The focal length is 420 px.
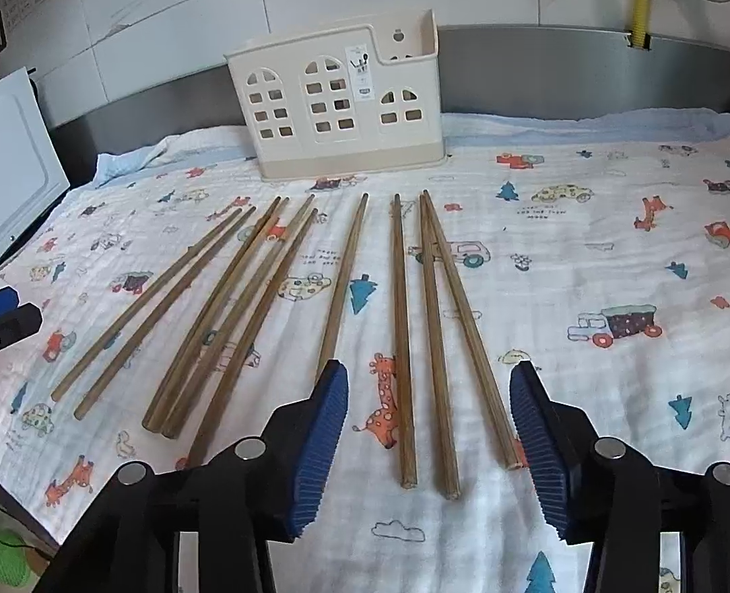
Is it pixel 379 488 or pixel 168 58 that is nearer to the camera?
pixel 379 488

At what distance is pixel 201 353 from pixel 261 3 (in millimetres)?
430

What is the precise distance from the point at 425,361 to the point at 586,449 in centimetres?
14.3

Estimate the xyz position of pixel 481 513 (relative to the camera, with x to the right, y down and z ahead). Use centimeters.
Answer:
(4.5, 9.1, 15.0)

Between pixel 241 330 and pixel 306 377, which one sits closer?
pixel 306 377

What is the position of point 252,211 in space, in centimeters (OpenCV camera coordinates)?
(-10.5, -7.7, 36.8)

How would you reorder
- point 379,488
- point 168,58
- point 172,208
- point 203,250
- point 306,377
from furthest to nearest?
1. point 168,58
2. point 172,208
3. point 203,250
4. point 306,377
5. point 379,488

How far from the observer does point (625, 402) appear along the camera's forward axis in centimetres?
16.7

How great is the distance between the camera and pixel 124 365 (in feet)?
0.845

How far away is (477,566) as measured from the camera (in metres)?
0.134

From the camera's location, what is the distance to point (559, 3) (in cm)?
34.4

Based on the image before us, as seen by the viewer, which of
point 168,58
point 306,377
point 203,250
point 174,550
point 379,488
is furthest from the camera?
point 168,58

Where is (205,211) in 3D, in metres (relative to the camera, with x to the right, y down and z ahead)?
(-0.164, -0.083, 0.395)

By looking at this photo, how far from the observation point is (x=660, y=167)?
0.305 meters

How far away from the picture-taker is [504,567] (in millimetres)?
130

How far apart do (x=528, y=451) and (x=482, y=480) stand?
0.079 m

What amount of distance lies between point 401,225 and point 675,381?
0.704 feet

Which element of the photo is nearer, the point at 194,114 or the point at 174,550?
the point at 174,550

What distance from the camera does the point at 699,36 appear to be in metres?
0.305

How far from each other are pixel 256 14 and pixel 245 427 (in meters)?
0.481

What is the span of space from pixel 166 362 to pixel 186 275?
87 mm

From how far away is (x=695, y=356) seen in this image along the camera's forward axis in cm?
16.9

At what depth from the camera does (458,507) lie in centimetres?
15.5
